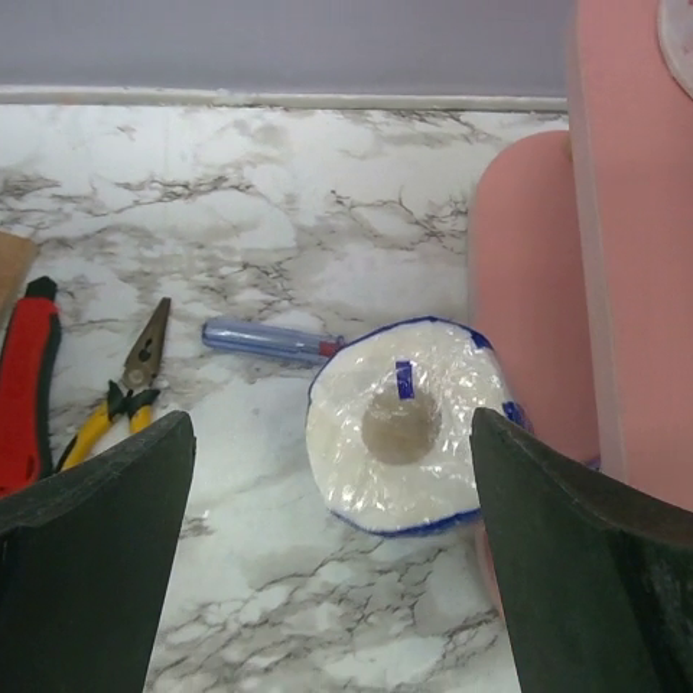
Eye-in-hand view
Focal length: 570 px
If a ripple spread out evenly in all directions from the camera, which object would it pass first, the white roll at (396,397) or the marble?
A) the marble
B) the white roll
B

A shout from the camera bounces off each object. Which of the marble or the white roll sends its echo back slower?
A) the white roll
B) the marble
B

